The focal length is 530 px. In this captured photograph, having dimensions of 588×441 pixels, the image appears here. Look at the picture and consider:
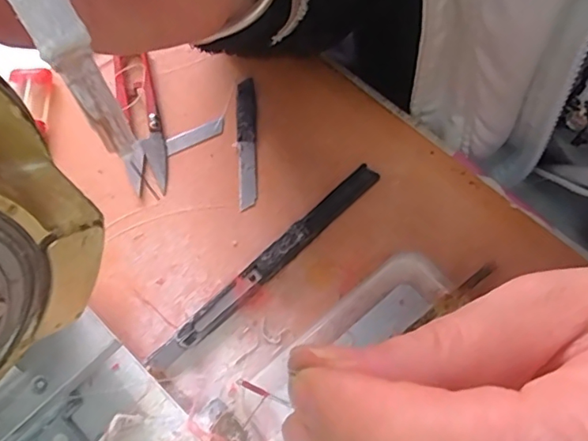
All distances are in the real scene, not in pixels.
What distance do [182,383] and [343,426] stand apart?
0.167 meters

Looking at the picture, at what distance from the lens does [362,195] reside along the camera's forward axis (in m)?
0.270

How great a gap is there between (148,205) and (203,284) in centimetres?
5.2

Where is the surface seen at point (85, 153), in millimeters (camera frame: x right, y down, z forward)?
(-110, -35, 279)

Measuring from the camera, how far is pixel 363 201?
26.8cm

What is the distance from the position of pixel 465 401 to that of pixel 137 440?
0.164 meters

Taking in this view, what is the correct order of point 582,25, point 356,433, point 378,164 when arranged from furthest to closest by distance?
point 378,164 > point 582,25 > point 356,433

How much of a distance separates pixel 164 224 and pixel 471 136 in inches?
6.68

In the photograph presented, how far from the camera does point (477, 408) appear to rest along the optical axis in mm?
67

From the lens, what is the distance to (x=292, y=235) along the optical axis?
0.253 m

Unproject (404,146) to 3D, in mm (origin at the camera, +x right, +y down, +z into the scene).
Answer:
(60, -40, 286)

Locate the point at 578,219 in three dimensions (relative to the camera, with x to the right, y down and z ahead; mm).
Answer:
(188, -1, 348)

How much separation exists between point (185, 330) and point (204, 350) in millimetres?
12

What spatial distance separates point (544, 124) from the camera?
0.257 meters

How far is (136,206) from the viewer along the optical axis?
0.873 feet

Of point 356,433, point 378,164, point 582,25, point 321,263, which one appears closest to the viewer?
point 356,433

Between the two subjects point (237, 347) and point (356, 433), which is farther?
point (237, 347)

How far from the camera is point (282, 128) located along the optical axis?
28.8 cm

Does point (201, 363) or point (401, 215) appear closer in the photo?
point (201, 363)

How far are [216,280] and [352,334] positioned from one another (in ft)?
0.224

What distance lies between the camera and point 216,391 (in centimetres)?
22.8

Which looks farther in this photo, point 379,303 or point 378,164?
point 378,164

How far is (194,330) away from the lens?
9.26 inches
